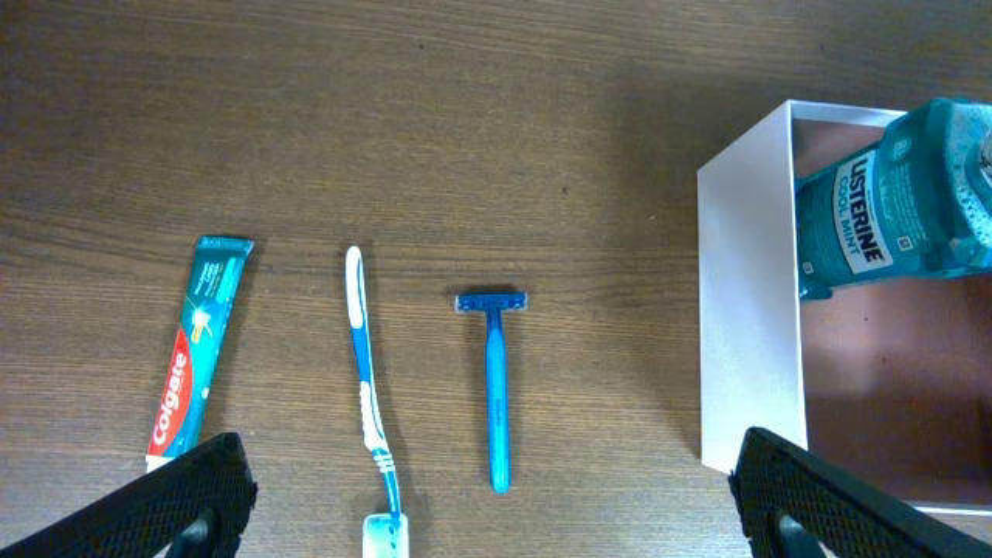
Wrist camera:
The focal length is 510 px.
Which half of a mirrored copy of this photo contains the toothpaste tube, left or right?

right

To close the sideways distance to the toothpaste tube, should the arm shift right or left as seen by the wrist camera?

left

